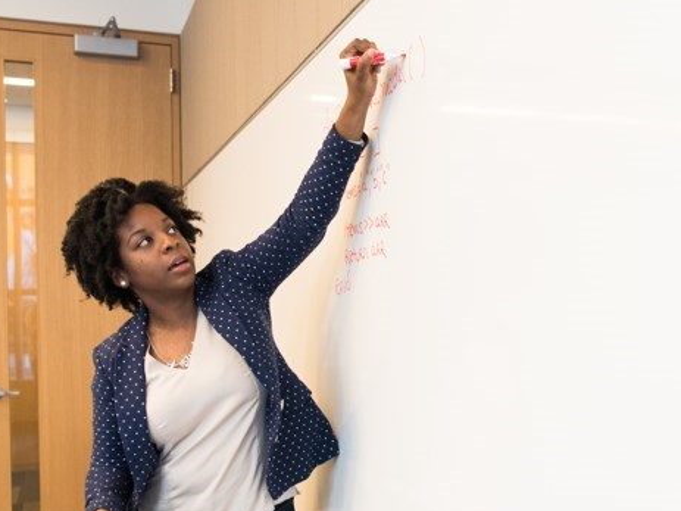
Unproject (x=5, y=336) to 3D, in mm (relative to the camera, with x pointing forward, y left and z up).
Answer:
(3511, 1430, -356)

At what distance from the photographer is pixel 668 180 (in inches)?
25.4

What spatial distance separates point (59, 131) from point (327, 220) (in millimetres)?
2594

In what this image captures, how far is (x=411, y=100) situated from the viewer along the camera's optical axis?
1.17 m

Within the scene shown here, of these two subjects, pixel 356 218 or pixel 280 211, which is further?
pixel 280 211

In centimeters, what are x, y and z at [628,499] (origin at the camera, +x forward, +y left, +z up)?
(68, -27, -23)

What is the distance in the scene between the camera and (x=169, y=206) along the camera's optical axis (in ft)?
5.50

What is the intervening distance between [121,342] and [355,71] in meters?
0.70

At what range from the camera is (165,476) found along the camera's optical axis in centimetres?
151

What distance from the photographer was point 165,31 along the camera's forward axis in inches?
149

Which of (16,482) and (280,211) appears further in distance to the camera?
(16,482)

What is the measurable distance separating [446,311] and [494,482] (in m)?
0.24

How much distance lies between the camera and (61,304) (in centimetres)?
359

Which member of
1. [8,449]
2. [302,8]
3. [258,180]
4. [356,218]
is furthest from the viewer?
[8,449]

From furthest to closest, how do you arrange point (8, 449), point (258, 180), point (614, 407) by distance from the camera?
point (8, 449)
point (258, 180)
point (614, 407)

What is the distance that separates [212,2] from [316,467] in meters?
1.96

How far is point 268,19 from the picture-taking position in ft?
6.79

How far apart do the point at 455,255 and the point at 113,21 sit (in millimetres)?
3037

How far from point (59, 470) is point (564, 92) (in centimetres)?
330

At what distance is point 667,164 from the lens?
2.12 ft

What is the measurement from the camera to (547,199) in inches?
32.4

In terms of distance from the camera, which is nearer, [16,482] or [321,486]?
[321,486]

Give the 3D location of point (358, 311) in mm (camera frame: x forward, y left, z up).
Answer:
(1394, -34, -101)
